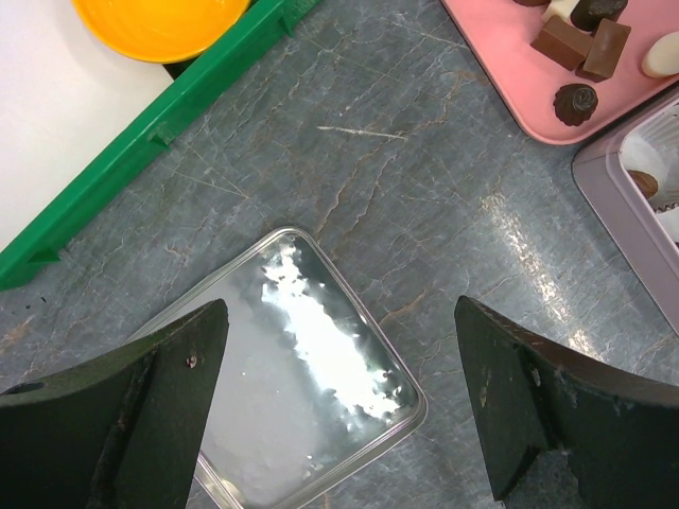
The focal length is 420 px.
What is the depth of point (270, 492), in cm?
33.3
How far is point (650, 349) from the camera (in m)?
0.310
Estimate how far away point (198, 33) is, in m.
0.282
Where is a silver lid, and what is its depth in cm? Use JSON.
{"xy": [286, 392], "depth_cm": 32.6}
